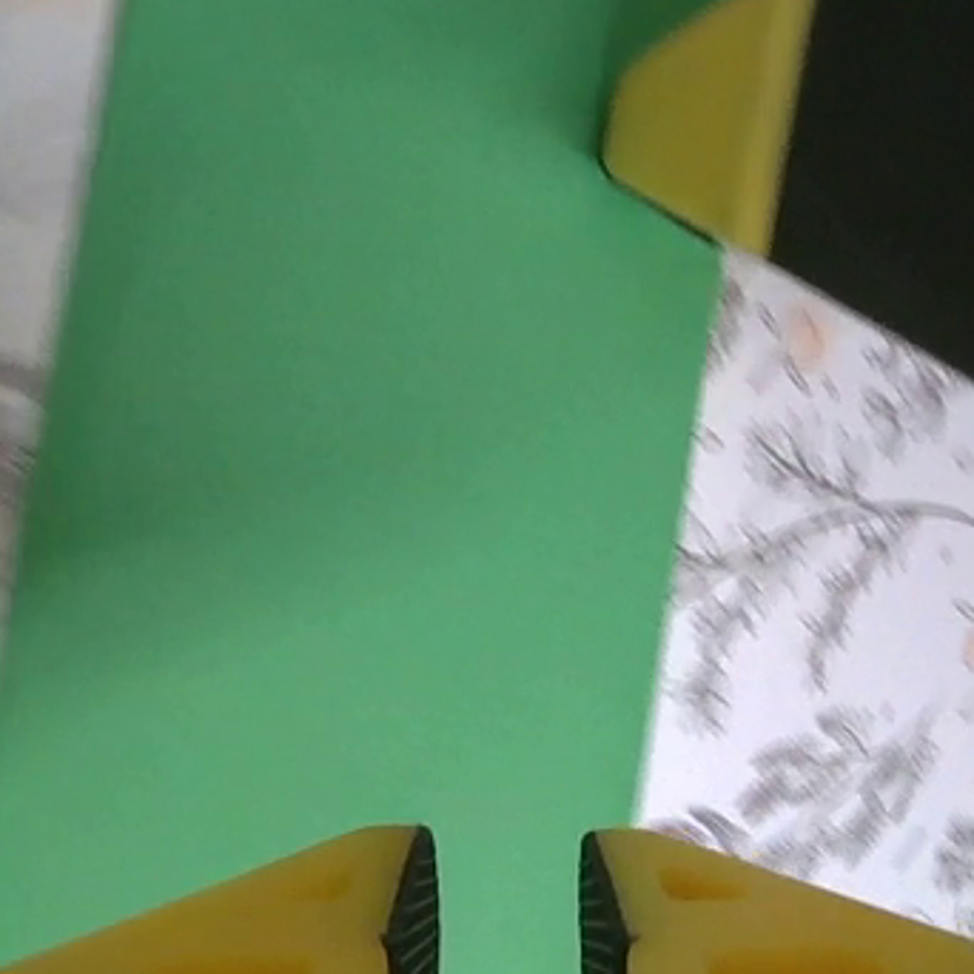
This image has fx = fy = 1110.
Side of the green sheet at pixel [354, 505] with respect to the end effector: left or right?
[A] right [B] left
B
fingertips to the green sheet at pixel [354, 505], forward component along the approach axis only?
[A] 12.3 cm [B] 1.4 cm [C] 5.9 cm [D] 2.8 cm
C
